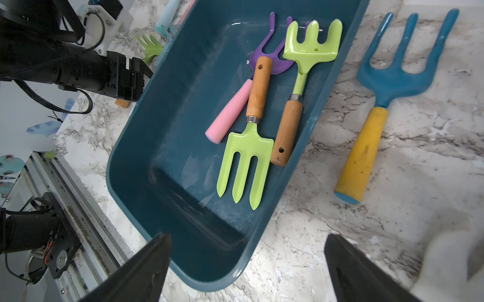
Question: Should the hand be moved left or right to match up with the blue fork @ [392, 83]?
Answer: Right

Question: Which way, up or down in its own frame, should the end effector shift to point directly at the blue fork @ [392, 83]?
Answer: Up

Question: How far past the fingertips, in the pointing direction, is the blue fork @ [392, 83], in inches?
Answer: About 5.5 inches

